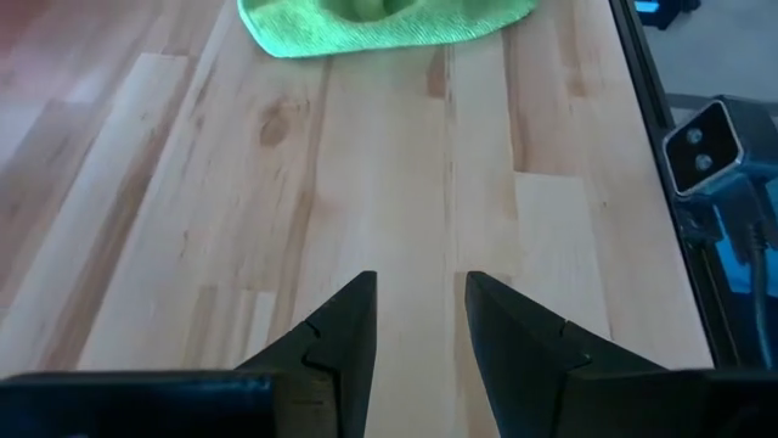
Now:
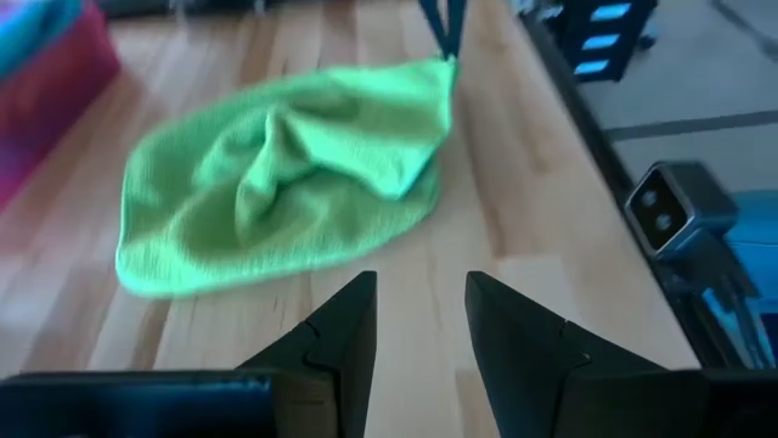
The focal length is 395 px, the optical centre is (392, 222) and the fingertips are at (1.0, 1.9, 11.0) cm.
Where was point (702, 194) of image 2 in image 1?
[756, 136]
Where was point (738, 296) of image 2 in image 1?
[760, 246]
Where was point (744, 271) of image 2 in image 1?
[775, 224]
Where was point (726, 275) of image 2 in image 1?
[753, 225]
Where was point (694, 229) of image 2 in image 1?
[736, 173]
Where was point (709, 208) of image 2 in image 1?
[760, 152]
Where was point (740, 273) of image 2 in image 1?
[770, 225]
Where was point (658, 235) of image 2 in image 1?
[690, 175]
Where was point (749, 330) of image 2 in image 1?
[760, 281]
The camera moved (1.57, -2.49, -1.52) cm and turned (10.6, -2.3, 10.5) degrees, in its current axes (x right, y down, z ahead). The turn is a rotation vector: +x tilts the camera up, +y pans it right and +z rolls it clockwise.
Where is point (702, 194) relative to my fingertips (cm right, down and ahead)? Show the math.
Same point in image 1: (756, 136)
Lens distortion: small
With the camera's turn undone = (756, 136) rotated by (-10.6, 2.3, -10.5) degrees = (756, 143)
Parallax in x = 756 - 702 = 54 px
Pixels from centre = 756 - 392 = 364 px
Depth = (focal length × move right - pixels from centre × move ahead) / parallax = (395 × 1.57 - 364 × (-1.52)) / 54 = (620.15 - (-553.28)) / 54 = 1173.43 / 54 = 21.7 cm
Right of the camera ≈ 17.3 cm
Down from the camera ≈ -1.6 cm
Offset = (right, down, depth) - fingertips = (17.3, -1.6, 21.7) - (1.0, 1.9, 11.0) = (16.3, -3.5, 10.7) cm
If I closed now, would that point be between the fingertips? no
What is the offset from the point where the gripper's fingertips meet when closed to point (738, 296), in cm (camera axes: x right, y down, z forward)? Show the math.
Same point in image 1: (760, 246)
Lens distortion: small
With the camera's turn undone = (760, 246) rotated by (-10.6, 2.3, -10.5) degrees = (801, 249)
Parallax in x = 801 - 738 = 63 px
Pixels from centre = 801 - 392 = 409 px
Depth = (focal length × move right - pixels from centre × move ahead) / parallax = (395 × 1.57 - 409 × (-1.52)) / 63 = (620.15 - (-621.68)) / 63 = 1241.83 / 63 = 19.7 cm
Right of the camera ≈ 17.5 cm
Down from the camera ≈ 3.7 cm
Offset = (right, down, depth) - fingertips = (17.5, 3.7, 19.7) - (1.0, 1.9, 11.0) = (16.5, 1.8, 8.7) cm
If I closed now, would that point be between the fingertips? no
